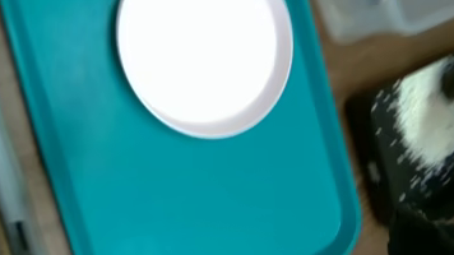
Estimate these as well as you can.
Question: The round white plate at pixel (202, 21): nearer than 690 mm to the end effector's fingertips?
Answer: yep

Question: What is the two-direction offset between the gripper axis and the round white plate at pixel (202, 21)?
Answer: 8 mm to the right, 61 mm down

